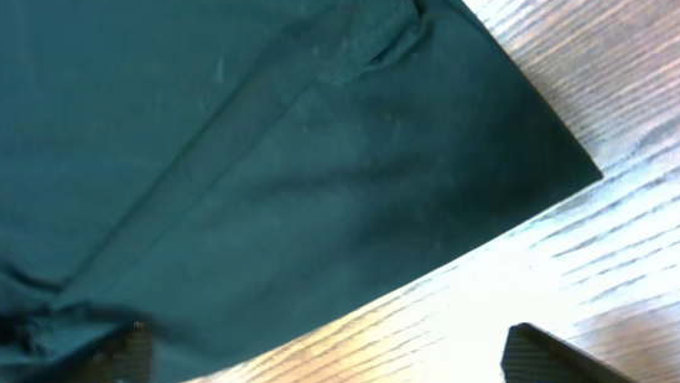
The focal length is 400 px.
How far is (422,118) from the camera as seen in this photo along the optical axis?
0.19 m

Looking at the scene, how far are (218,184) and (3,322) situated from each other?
12.49 inches

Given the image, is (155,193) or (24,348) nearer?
(155,193)

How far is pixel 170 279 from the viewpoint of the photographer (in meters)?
0.29

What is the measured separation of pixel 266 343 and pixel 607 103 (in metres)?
0.25

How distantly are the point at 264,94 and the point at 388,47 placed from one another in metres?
0.07

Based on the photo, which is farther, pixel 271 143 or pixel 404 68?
pixel 271 143

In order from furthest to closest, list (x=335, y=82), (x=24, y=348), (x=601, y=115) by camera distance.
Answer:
(x=24, y=348) > (x=335, y=82) > (x=601, y=115)

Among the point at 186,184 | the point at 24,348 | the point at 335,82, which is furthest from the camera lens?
the point at 24,348

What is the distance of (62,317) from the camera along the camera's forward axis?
1.143ft

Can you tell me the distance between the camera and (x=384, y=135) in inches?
7.90

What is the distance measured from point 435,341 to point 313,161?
0.436ft

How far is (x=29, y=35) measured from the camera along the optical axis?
9.50 inches

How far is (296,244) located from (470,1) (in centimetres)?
15.8

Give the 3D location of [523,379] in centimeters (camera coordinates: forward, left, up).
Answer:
(8.7, -3.9, -4.0)

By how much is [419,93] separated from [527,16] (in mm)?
52

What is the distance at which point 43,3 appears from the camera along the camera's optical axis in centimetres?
22.8

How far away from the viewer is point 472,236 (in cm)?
21.0

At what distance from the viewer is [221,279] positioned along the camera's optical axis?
27.4cm

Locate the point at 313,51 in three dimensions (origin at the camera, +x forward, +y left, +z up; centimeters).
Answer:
(19.4, 1.3, 6.7)

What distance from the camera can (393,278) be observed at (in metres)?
0.23

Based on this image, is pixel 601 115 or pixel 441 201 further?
pixel 441 201

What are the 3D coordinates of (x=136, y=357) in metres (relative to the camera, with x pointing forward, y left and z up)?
(0.086, 0.045, -0.037)
